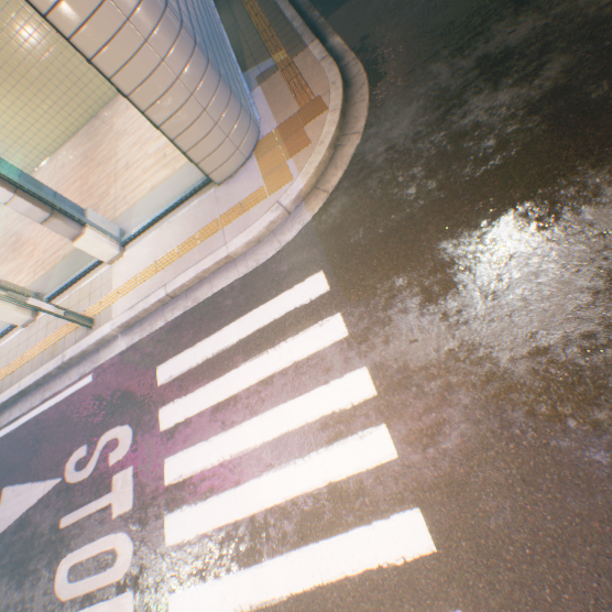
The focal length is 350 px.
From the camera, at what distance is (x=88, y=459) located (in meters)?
5.68

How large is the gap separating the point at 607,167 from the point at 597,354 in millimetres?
2008

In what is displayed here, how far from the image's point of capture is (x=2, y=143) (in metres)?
11.5

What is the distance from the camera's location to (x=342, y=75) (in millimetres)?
6379

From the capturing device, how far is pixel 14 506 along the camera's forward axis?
20.0 ft

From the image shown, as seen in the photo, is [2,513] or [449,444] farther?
[2,513]

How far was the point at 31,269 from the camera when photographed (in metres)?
9.35

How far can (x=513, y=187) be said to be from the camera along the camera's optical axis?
13.3 feet

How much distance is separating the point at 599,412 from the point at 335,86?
591 centimetres

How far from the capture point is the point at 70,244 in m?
8.73

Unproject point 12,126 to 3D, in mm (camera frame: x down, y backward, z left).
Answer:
(-5791, -11195, 9448)

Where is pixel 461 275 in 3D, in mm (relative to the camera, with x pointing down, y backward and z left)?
(-337, -3942, -1730)

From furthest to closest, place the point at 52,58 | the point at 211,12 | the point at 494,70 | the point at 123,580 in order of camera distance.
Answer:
the point at 52,58 > the point at 211,12 > the point at 494,70 > the point at 123,580

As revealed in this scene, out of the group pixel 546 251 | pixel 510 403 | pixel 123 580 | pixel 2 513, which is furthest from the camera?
pixel 2 513

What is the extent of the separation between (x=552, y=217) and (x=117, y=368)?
6.78 metres

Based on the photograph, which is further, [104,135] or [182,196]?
[104,135]

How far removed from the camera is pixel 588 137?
387 centimetres

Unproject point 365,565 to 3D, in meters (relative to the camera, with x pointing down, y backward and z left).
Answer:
(2.43, -3.31, -0.56)

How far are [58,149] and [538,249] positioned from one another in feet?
48.2

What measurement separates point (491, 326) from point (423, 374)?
0.84m

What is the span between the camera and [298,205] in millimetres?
5588

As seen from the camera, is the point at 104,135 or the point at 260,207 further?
the point at 104,135

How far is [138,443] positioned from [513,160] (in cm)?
636
